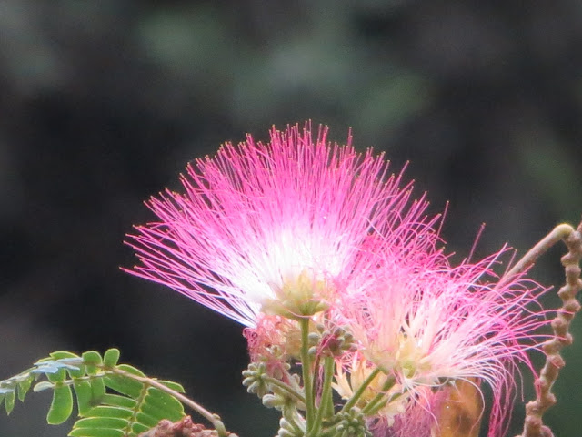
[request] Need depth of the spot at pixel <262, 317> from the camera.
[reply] approximately 0.270 metres
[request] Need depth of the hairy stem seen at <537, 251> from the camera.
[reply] approximately 0.258 metres
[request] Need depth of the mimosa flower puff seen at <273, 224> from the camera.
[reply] approximately 0.269 metres
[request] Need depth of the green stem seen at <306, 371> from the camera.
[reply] approximately 0.258 metres
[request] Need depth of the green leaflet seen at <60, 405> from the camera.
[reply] approximately 0.287 metres
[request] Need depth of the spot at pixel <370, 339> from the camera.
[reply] approximately 0.263 metres
